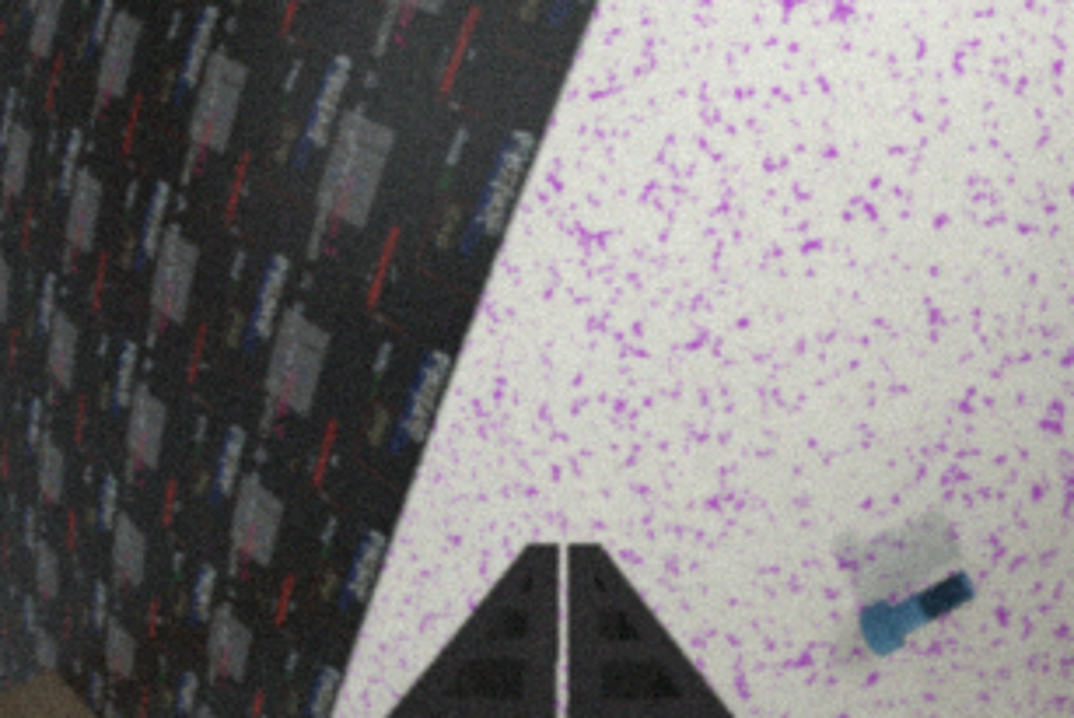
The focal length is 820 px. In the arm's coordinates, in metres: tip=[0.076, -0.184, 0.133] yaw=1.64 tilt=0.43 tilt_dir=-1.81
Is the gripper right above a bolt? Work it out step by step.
Bolt: pixel (911, 611)
Where the gripper would land: (709, 424)
Error right in the picture ~ 0.051 m
Error up in the picture ~ -0.035 m
Picture right, in the arm's axes = (cos(yaw), sin(yaw)) = (cos(1.64), sin(1.64)) = (-0.069, 0.998)
Picture up, in the arm's axes = (-sin(yaw), cos(yaw)) = (-0.998, -0.069)
Move = error right * picture right + error up * picture up = 0.051 * (-0.069, 0.998) + (-0.035) * (-0.998, -0.069) = (0.031, 0.053) m
Goal = tip + move = (0.076, -0.184) + (0.031, 0.053) = (0.107, -0.131) m
Distance to move = sqrt(0.031**2 + 0.053**2) = 0.061 m
Lined up (within 0.02 m)? 0.061 >= 0.02, so no
